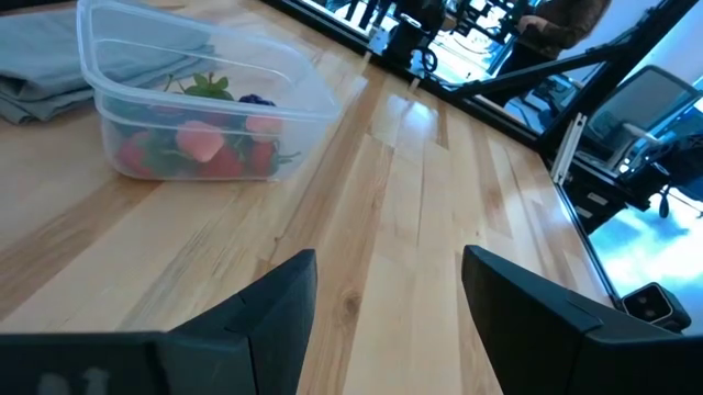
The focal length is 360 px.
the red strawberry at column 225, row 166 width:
27 millimetres
